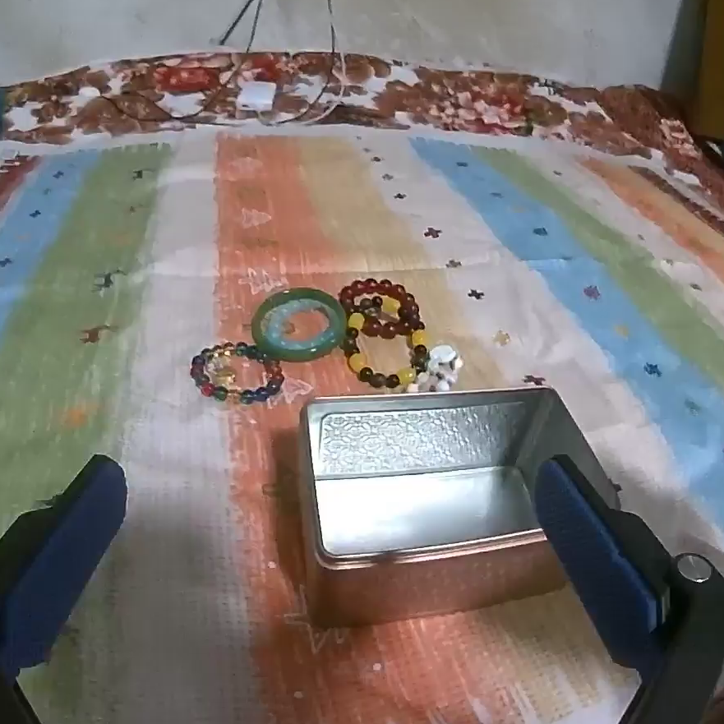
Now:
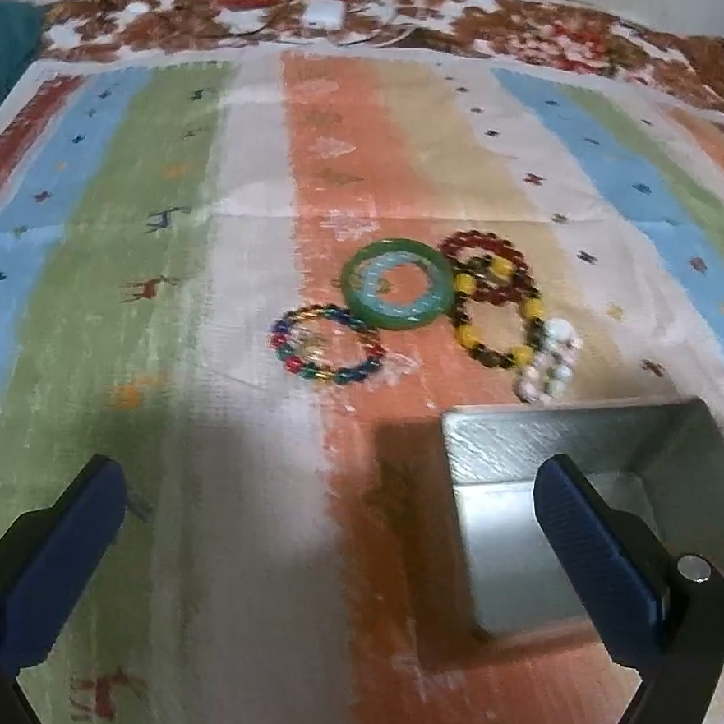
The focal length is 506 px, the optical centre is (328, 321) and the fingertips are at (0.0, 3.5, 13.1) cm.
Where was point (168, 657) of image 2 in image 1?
[97, 611]
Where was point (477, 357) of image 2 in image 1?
[365, 379]
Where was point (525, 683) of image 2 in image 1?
[408, 640]
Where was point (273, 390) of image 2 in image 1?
[191, 409]
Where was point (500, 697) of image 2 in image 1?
[385, 651]
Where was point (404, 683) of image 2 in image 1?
[297, 637]
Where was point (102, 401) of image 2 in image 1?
[54, 421]
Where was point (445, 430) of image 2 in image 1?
[309, 421]
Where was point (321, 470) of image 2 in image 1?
[227, 468]
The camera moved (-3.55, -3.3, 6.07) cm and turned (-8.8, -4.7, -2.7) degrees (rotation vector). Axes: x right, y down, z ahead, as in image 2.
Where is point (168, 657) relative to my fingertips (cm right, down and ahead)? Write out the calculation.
Same point in image 1: (97, 611)
Lens distortion: large, but it mostly cancels out here
Corrected for the turn = (97, 611) rotated by (8.8, 4.7, 2.7) degrees = (149, 499)
Parallax in y = 499 - 657 = -158 px
Pixels from centre = 499 - 321 = 178 px
Depth = (focal length * move down - pixels from centre * move ahead) / parallax = (506 * (-3.3) - 178 * 6.07) / (-158) = (-1669.8 - 1080.46) / (-158) = -2750.26 / (-158) = 17.4 cm
Right of the camera ~ -6.9 cm
Down from the camera ~ 14.4 cm
From the fingertips = (right, down, depth) - fingertips = (-6.9, 14.4, 17.4) - (0.0, 3.5, 13.1) = (-6.9, 10.9, 4.3) cm
If I closed now, would that point be between the fingertips? no
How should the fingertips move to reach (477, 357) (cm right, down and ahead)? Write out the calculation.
Same point in image 1: (365, 379)
Lens distortion: too large to triangulate
Depth by eye ~ 29.9 cm
Right of the camera ~ 9.1 cm
Down from the camera ~ 2.2 cm
From the fingertips = (right, down, depth) - fingertips = (9.1, 2.2, 29.9) - (0.0, 3.5, 13.1) = (9.1, -1.3, 16.8) cm
If I closed now, would that point be between the fingertips? no
